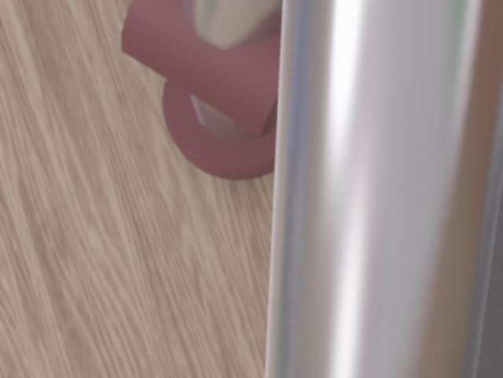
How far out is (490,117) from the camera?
0.713ft

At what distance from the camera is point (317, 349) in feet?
0.78

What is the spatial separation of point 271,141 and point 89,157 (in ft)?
0.47

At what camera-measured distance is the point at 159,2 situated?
443mm

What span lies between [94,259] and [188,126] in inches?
4.85

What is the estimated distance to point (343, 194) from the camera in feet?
0.73

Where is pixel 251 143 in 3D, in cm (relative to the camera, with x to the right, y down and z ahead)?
(0.0, -3.3, 62.0)

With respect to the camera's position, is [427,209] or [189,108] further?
[189,108]

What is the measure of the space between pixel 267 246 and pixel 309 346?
1.326 ft

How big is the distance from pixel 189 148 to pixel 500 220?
87.4cm

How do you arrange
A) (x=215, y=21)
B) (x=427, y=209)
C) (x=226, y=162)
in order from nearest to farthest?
1. (x=427, y=209)
2. (x=215, y=21)
3. (x=226, y=162)

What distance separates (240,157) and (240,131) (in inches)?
1.41

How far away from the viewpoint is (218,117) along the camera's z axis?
1.824 ft

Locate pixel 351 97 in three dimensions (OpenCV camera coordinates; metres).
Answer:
(0.025, -0.023, 0.213)

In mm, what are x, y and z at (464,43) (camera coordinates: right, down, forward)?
(51, -35, 207)

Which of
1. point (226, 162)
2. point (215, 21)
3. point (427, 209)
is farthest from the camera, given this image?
point (226, 162)

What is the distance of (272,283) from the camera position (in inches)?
10.10

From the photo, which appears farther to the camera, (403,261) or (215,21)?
(215,21)

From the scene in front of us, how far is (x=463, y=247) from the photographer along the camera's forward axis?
0.23 meters

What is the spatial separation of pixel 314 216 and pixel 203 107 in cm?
33.1

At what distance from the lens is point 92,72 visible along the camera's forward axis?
665 millimetres

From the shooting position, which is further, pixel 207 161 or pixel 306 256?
pixel 207 161

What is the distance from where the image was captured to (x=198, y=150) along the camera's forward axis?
62.0 centimetres
